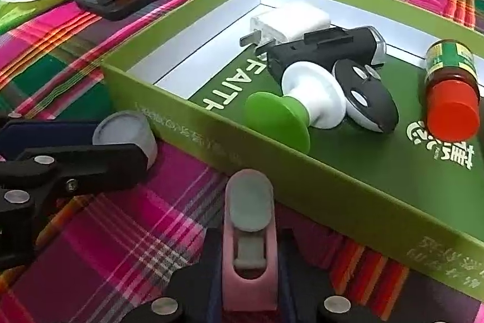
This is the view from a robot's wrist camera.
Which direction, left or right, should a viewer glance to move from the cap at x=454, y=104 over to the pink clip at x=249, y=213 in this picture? left
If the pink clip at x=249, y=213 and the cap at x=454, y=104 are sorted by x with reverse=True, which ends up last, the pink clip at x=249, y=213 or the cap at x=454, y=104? the pink clip
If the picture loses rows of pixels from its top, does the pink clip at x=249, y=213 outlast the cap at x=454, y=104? yes
